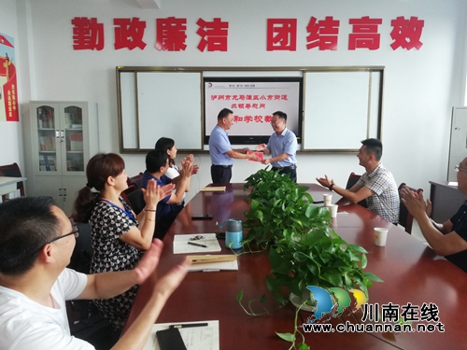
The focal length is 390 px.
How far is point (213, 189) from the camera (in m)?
4.072
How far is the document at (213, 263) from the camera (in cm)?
182.2
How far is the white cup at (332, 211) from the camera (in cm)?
279.2
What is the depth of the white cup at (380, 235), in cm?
209.7
